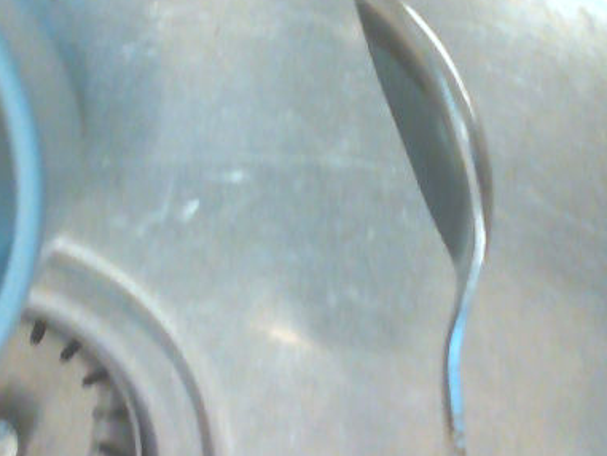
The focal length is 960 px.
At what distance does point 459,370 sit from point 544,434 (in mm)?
26

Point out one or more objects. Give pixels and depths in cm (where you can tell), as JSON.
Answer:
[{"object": "spoon", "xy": [442, 169]}, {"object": "drain", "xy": [26, 440], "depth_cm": 25.4}]

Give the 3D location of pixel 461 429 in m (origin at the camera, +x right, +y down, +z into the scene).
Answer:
(0.038, 0.049, 0.239)

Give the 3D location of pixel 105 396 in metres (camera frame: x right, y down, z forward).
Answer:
(-0.050, 0.043, 0.246)

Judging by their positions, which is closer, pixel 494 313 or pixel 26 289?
pixel 26 289

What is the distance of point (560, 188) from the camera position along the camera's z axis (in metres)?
0.228

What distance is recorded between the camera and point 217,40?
21.9 centimetres

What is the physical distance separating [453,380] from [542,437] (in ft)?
0.086

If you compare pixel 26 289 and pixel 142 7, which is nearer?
pixel 26 289

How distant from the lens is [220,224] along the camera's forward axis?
0.745 feet

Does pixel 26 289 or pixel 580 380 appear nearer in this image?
pixel 26 289

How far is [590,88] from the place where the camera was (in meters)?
0.224

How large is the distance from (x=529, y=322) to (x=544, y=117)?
49mm

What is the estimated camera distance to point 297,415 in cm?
23.7

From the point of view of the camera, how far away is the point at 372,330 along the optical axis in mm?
234

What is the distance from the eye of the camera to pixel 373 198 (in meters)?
0.227

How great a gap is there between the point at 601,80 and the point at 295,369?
0.321 feet

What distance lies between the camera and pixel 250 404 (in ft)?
0.774
